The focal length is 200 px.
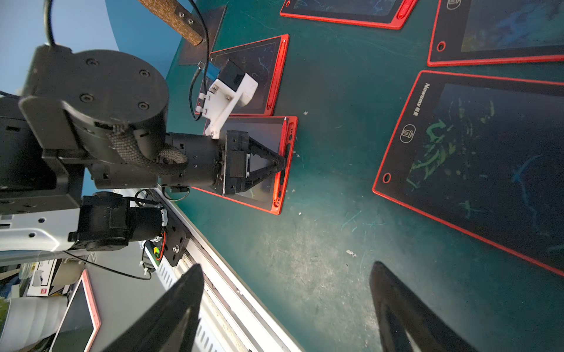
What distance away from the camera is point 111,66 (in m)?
0.12

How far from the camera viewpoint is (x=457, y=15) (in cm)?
22.5

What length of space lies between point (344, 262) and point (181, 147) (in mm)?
221

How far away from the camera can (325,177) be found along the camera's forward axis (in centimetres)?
27.0

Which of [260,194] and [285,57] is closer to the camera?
[260,194]

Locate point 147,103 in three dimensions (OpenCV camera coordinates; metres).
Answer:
(-0.089, -0.038, 0.131)

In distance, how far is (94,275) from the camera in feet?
1.88

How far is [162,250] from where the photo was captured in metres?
0.41

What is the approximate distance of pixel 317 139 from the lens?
0.29m

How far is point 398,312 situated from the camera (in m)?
0.08

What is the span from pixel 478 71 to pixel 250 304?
1.280 ft

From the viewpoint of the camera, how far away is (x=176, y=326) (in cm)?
7.7

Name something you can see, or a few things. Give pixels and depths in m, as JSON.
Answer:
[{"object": "green mat", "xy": [320, 213], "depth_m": 0.264}]

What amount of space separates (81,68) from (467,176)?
319mm

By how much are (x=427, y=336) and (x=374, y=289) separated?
30 millimetres

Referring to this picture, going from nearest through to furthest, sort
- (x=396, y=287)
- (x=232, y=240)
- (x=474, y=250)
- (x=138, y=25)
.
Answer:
1. (x=396, y=287)
2. (x=474, y=250)
3. (x=232, y=240)
4. (x=138, y=25)

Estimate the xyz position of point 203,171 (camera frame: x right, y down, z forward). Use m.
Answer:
(-0.084, 0.007, 0.212)

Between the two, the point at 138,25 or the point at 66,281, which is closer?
the point at 138,25
